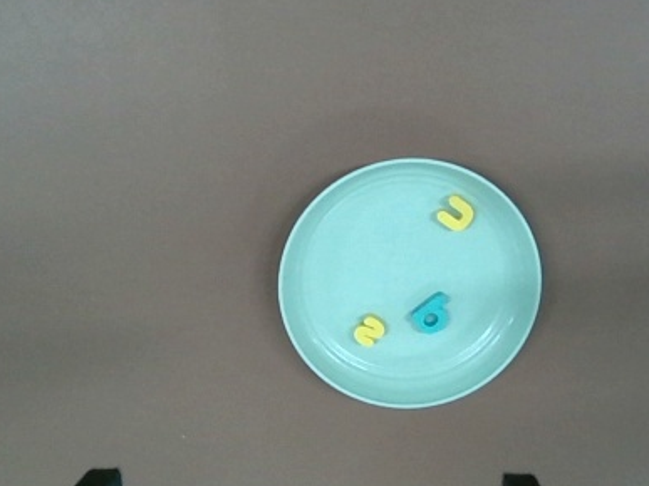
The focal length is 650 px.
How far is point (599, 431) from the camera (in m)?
0.550
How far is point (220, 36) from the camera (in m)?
0.460
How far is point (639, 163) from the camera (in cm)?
48.8
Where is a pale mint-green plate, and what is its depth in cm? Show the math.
Pixel: (369, 250)
Edges: (279, 284), (540, 284)
Size in pixels = 540 - 279 = 261 px
Real size ≈ 19.7 cm
Distance = focal length * real size / size in pixels = 650 * 19.7 / 261 = 49.1 cm
